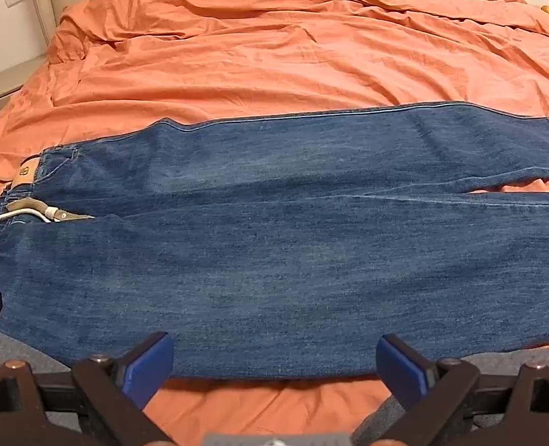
Input: Is the spot at [362, 120] farther from the camera than the spot at [106, 297]? Write 1 for yes and 0 for no.
Output: 1
Input: Check if the spot at [147, 322] is closer to camera than the spot at [129, 34]. Write 1 for yes and 0 for no.
Output: 1
Input: What depth does the camera see the spot at [98, 225] at?
Output: Approx. 16.1 inches
Input: Need to know the nearer one: the spot at [165, 180] or the spot at [130, 130].
Output: The spot at [165, 180]
